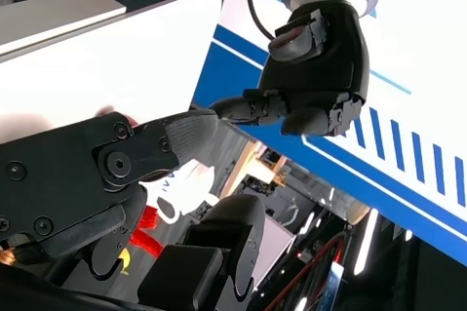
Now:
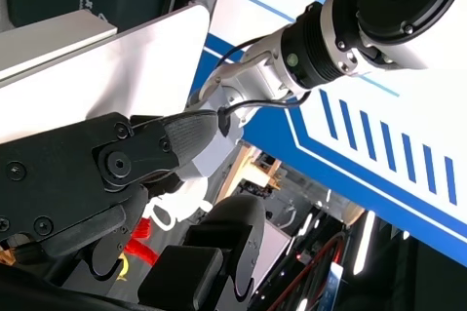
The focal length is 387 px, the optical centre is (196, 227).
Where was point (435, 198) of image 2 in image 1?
[443, 199]
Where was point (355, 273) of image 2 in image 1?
[356, 273]
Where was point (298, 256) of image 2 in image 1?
[299, 255]
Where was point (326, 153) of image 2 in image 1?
[333, 150]
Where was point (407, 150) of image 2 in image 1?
[416, 149]
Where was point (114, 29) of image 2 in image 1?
[122, 8]
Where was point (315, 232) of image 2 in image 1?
[316, 231]
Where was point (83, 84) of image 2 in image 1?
[88, 65]
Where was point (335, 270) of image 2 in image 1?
[336, 270]
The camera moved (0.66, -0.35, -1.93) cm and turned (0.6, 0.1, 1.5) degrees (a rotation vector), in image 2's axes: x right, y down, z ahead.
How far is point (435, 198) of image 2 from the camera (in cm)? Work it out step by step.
Same point in image 1: (443, 199)
Lens distortion: small
With the camera's turn undone = (443, 199) rotated by (-0.6, -0.1, -1.5) degrees = (441, 197)
Disparity in x = 441 - 435 = 6 px, too small to triangulate
Depth by eye: about 109.2 cm
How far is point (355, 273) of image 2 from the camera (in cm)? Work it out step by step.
Same point in image 1: (356, 273)
Lens distortion: small
With the camera's turn undone = (356, 273) rotated by (-0.6, -0.1, -1.5) degrees = (357, 273)
Disparity in x = 357 - 355 = 2 px, too small to triangulate
Depth by eye: about 450.3 cm
